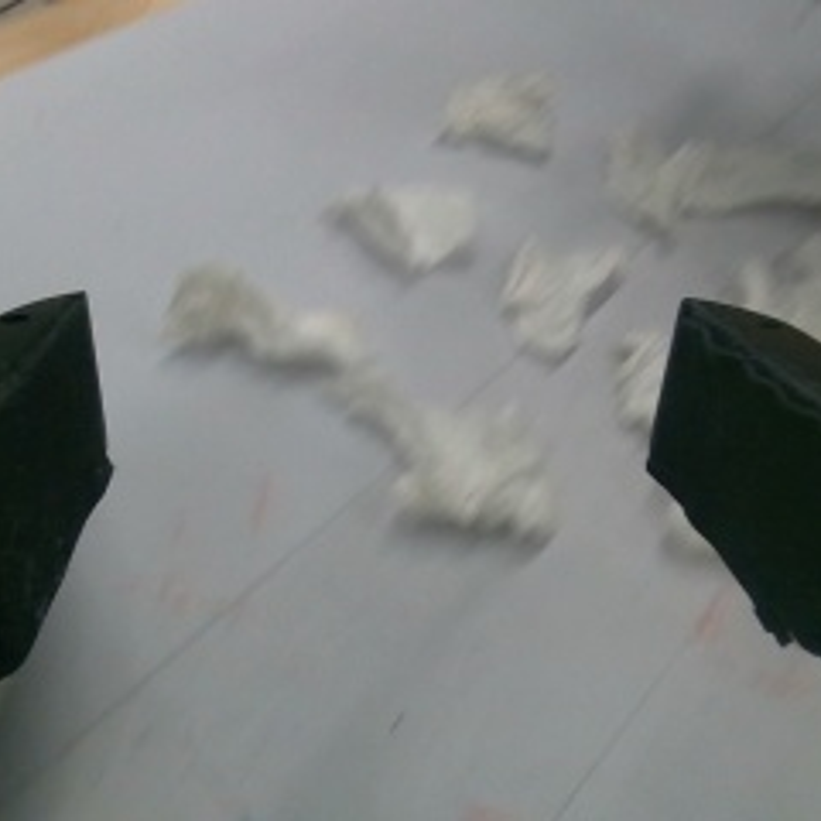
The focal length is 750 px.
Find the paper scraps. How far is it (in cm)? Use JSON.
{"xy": [415, 220], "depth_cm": 29.4}
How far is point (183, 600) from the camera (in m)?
0.204
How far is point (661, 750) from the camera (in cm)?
17.9
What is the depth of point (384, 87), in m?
0.359
